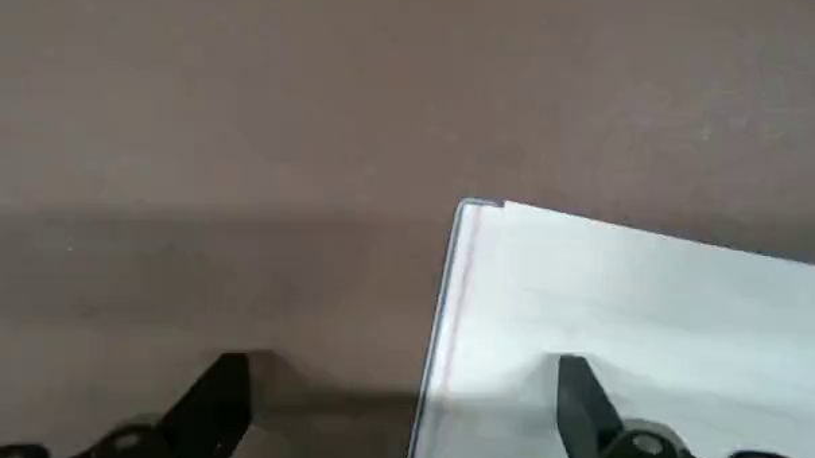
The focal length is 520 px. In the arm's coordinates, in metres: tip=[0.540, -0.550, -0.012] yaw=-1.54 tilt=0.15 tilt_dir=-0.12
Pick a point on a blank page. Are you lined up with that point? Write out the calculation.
Blank page: at (725, 346)
Where the gripper would land: (405, 362)
Gap right in the picture ≈ 0.086 m
Gap up in the picture ≈ 0.008 m
Picture right, in the arm's axes = (cos(yaw), sin(yaw)) = (cos(-1.54), sin(-1.54)) = (0.031, -1.000)
Picture up, in the arm's axes = (-sin(yaw), cos(yaw)) = (1.000, 0.031)
Move = gap right × picture right + gap up × picture up = 0.086 × (0.031, -1.000) + 0.008 × (1.000, 0.031) = (0.011, -0.086) m
New position = tip + move = (0.540, -0.550) + (0.011, -0.086) = (0.551, -0.636) m
Length of the move = √(0.011² + (-0.086)²) = 0.087 m
Lined up (within 0.02 m)? 0.087 ≥ 0.02, so no
